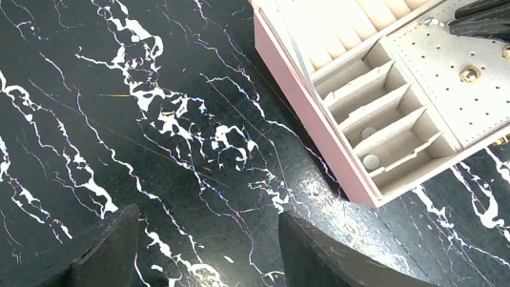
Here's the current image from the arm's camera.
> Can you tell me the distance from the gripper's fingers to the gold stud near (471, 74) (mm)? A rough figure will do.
Approx. 227 mm
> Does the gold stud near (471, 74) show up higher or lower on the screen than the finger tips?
Higher
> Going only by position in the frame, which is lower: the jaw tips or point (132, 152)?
The jaw tips
